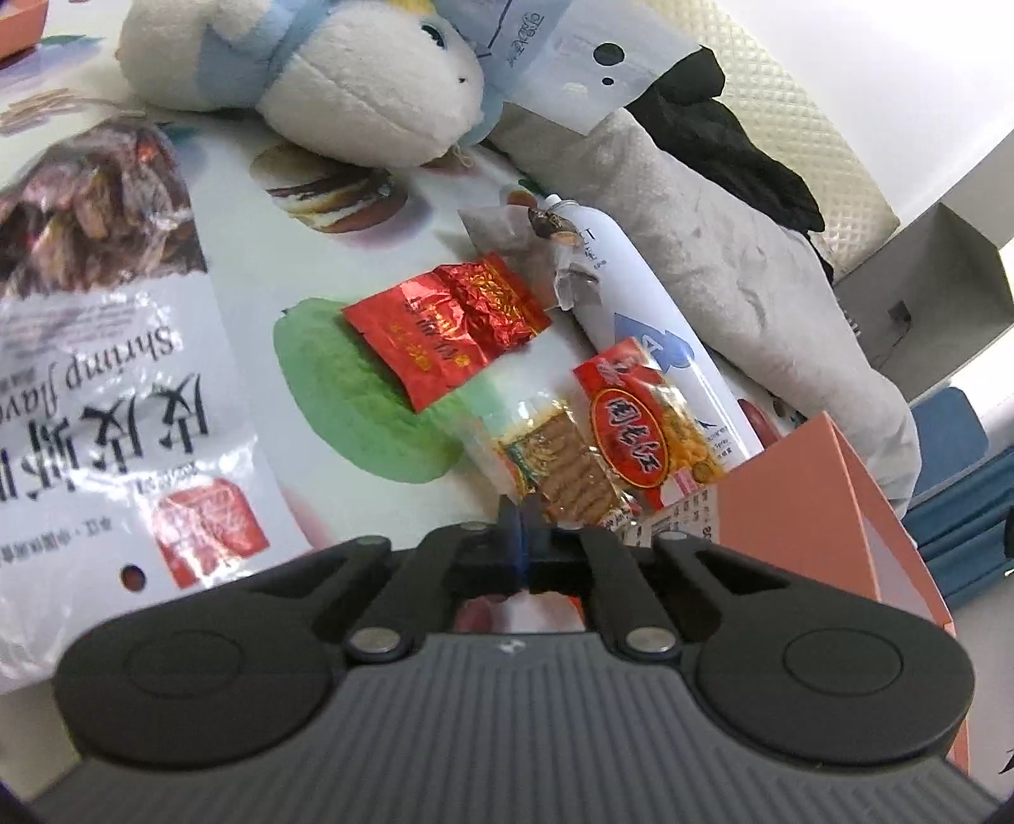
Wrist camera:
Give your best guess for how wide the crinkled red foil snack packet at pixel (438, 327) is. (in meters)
0.055 m.
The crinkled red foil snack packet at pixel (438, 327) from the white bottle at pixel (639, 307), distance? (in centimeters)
11.9 cm.
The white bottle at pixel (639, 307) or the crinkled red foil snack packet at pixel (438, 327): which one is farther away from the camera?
The white bottle.
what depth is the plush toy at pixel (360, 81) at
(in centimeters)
17.6 cm.
